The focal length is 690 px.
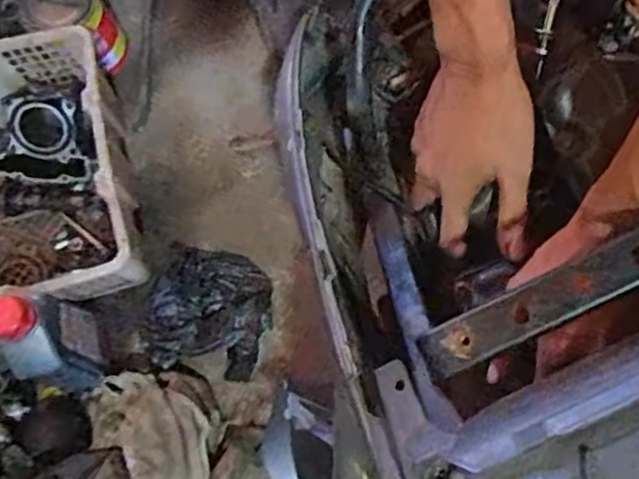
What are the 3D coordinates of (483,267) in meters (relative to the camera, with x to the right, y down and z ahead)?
(0.123, 0.021, 0.503)

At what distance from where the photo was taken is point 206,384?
37.56 inches

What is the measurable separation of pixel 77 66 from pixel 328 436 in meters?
0.638

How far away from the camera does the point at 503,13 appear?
1.394ft

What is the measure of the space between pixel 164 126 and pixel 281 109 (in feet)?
1.874

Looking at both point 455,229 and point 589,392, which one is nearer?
point 589,392

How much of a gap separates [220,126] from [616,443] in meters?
0.909

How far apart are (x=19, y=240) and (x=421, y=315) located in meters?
0.774

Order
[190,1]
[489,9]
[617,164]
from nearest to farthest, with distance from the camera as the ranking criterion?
1. [617,164]
2. [489,9]
3. [190,1]

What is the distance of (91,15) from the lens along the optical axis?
40.70 inches

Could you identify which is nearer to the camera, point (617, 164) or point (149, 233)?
point (617, 164)

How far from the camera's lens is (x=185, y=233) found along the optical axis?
104.1 cm

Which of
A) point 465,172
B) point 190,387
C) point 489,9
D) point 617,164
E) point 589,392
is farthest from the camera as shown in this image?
point 190,387

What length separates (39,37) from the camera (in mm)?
999

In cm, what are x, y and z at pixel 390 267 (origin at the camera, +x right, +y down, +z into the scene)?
(5.6, 2.2, 52.9)

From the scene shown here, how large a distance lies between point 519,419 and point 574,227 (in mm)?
161

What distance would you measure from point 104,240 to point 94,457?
311 mm

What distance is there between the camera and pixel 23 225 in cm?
107.7

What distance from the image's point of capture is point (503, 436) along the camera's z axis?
1.045 ft

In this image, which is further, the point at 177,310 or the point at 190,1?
the point at 190,1

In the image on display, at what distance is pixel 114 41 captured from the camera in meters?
1.104

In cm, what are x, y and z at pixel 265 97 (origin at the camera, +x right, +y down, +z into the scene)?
(-8.4, -23.0, 113.3)

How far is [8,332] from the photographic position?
817mm
